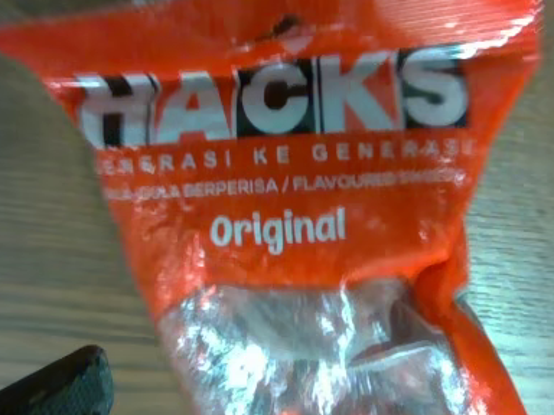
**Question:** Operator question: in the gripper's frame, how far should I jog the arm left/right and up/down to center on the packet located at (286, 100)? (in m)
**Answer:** 0.012 metres left and 0.047 metres up

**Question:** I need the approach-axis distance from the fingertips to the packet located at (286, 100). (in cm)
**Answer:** 3.9 centimetres

